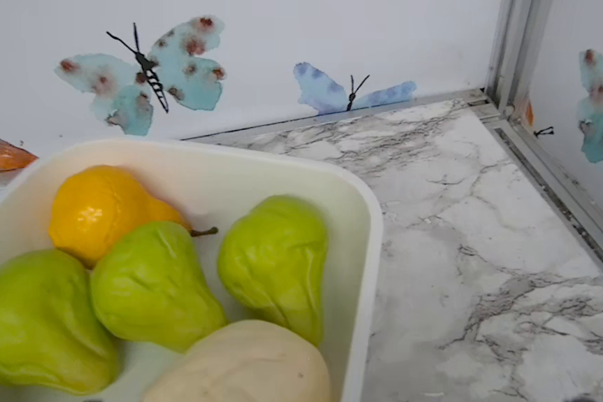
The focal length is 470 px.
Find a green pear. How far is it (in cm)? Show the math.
Pixel: (154, 303)
Edge pixels: (97, 317), (202, 271)
Apparent span = sqrt((202 - 97)**2 + (317 - 271)**2) = 115 px
True span ~ 6.3 cm
Depth = focal length * true span / apparent span = 470 * 6.3 / 115 = 25.7 cm
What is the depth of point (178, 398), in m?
0.213
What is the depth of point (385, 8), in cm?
46.3
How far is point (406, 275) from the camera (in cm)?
33.4
